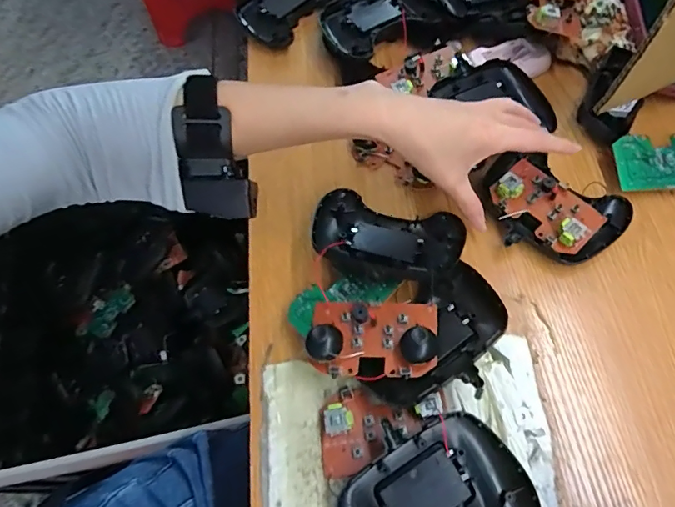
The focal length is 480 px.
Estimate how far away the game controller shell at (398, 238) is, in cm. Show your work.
Edges: (312, 223), (460, 258)
Real size ≈ 12.3 cm
Size in the image = √((460 - 312)² + (258 - 223)²) = 152 px
Depth = focal length × real size / size in the image = 480 × 12.3 / 152 = 38.8 cm
